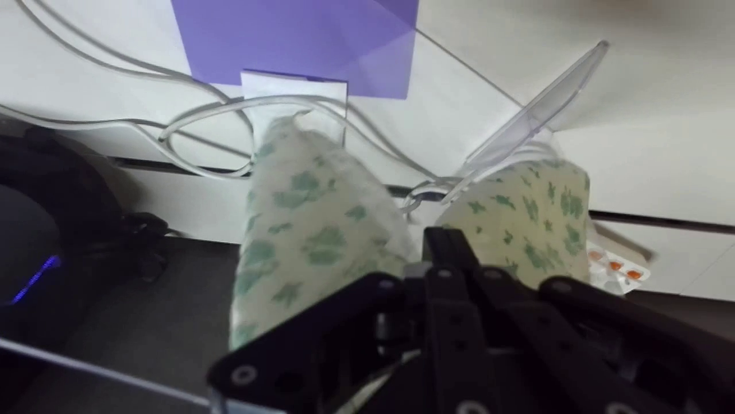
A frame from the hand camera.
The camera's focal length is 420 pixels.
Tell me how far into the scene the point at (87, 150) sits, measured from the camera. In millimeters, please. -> About 606 millimeters
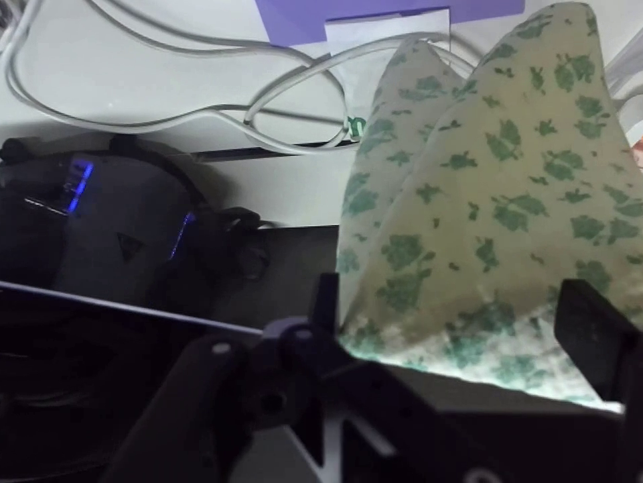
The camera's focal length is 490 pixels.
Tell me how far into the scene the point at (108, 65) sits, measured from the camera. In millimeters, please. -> About 579 millimeters
